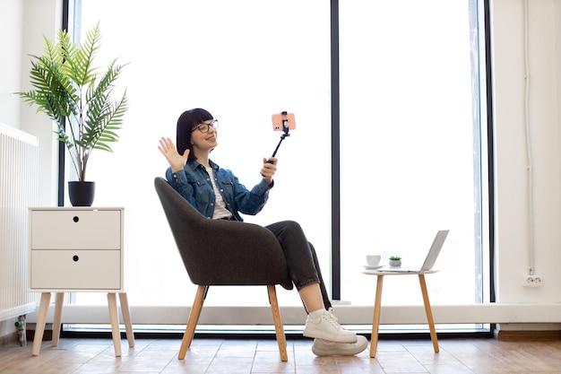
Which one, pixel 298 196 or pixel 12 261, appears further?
pixel 298 196

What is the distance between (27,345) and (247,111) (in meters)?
1.57

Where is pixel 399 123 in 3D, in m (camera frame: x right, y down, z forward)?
(0.63, -0.34, 3.41)

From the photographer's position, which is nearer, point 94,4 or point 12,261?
point 12,261

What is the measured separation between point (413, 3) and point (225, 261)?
5.91 feet

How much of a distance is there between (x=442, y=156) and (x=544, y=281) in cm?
81

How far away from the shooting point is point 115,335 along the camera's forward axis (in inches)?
108

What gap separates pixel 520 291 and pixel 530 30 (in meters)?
1.33

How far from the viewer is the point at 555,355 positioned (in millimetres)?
2725

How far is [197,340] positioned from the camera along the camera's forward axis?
3.16 metres

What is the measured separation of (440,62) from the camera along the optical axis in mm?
3438

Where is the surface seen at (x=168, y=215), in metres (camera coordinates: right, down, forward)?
(-0.46, 0.12, 2.65)

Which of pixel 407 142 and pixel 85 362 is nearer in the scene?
pixel 85 362

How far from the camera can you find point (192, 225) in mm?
2588

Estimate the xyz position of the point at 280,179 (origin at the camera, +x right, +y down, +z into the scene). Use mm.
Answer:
(2, -38, 3367)

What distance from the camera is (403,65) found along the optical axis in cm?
343

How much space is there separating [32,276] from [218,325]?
0.93 meters

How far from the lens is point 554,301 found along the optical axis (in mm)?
3195

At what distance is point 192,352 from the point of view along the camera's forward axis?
282 cm

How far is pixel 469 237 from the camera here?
3377 mm

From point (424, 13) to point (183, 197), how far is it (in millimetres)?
1714
